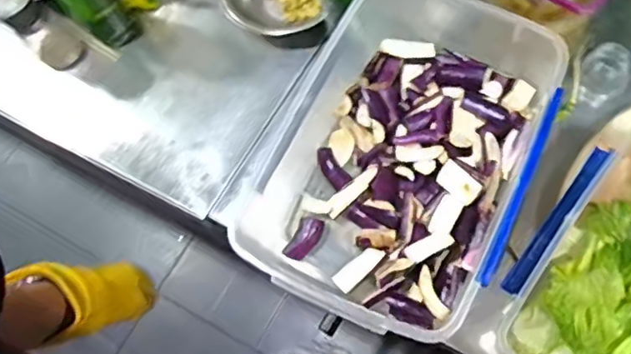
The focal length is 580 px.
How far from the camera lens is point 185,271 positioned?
1526 millimetres

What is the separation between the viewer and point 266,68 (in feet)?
2.63

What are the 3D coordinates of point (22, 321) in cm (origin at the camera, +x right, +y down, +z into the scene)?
(-27.6, 13.8, 61.7)

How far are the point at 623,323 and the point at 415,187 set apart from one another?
24.4cm

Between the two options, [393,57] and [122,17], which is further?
[122,17]

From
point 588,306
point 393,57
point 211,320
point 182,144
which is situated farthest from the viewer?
point 211,320

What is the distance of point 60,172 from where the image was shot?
1648mm

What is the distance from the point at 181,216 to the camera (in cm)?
154.8

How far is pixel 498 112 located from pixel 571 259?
0.18m

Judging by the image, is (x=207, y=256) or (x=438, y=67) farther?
(x=207, y=256)

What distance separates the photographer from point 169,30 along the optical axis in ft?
2.77

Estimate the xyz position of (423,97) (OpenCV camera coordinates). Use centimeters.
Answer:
(11.2, -8.2, 59.3)

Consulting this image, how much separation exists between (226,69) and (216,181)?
0.16 m

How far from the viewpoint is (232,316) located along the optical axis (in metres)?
1.51

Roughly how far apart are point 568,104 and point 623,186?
4.98 inches

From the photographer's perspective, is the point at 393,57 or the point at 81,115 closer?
the point at 393,57

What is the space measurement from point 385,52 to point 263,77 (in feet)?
0.74

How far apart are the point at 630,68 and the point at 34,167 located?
1516mm

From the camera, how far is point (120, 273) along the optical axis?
28.30 inches

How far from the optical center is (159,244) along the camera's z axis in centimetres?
156.7

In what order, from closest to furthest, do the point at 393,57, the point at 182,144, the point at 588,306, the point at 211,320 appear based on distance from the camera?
the point at 588,306 < the point at 393,57 < the point at 182,144 < the point at 211,320

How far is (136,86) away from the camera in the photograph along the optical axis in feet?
2.76

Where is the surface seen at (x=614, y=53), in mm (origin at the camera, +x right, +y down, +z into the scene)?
(381, -157, 690)
